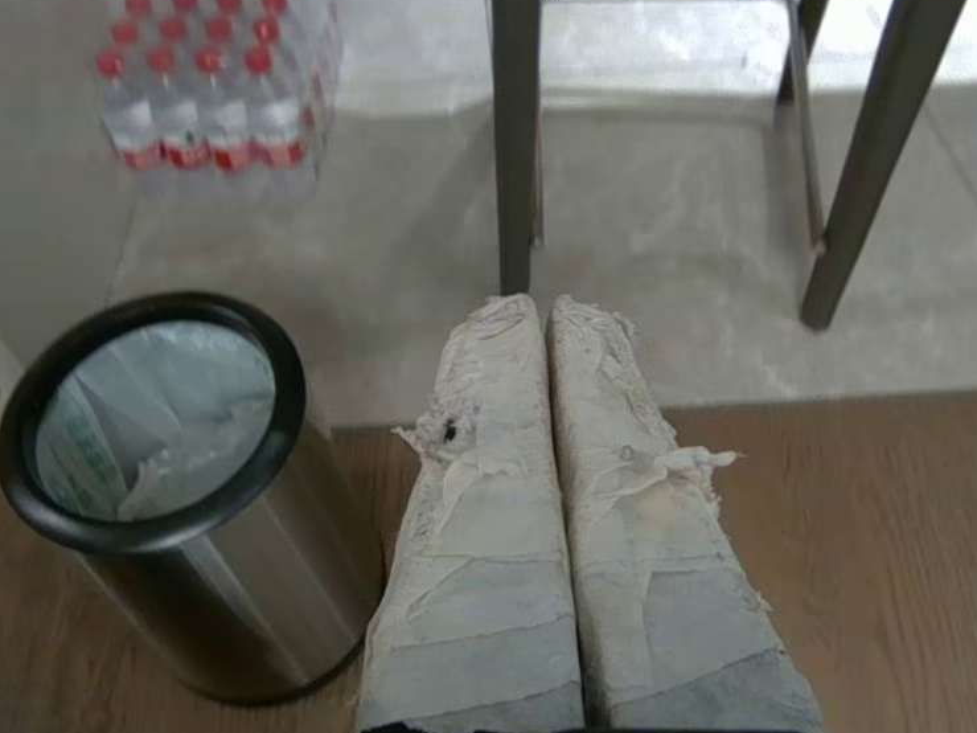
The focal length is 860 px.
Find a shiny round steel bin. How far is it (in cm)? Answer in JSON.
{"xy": [167, 462], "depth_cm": 70.3}
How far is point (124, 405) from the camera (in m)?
0.662
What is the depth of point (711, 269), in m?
1.041
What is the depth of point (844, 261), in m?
0.872
